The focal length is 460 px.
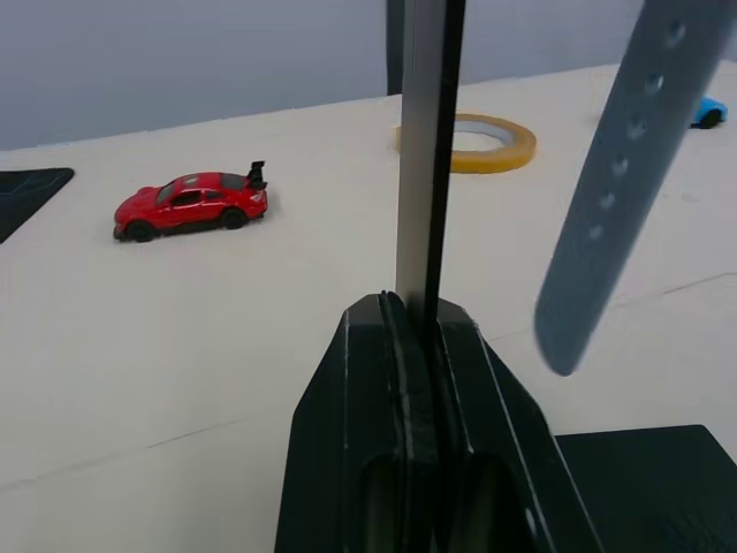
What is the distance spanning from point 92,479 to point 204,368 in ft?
0.189

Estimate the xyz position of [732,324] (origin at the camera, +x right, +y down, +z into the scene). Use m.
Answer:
(0.168, 0.022, 0.205)

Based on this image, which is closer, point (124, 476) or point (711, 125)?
point (124, 476)

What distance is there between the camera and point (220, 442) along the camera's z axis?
17.0cm

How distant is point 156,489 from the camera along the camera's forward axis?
15.7cm

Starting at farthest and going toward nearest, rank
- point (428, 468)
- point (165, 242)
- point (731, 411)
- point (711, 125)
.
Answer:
point (711, 125) > point (165, 242) > point (731, 411) > point (428, 468)

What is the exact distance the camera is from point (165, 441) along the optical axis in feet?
0.565

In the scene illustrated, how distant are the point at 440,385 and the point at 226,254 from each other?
235 millimetres

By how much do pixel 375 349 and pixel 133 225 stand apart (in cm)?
27.3

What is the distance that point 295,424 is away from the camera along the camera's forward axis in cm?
6.5

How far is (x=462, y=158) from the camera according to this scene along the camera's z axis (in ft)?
1.159

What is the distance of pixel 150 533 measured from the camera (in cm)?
14.5

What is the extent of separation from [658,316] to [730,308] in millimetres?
37

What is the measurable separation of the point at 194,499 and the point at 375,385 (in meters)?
0.123

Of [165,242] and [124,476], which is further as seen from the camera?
[165,242]

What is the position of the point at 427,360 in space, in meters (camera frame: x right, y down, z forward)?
(0.010, 0.013, 0.072)

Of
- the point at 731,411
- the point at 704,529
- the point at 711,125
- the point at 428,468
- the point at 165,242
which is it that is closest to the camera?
the point at 428,468

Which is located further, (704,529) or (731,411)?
(731,411)

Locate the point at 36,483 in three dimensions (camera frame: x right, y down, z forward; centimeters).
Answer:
(-11.7, 7.3, 16.1)

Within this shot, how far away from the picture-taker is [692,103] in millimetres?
81

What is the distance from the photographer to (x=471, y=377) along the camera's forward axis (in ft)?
0.213

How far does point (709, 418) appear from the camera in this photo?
16.5 centimetres

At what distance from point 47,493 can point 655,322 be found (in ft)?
0.841
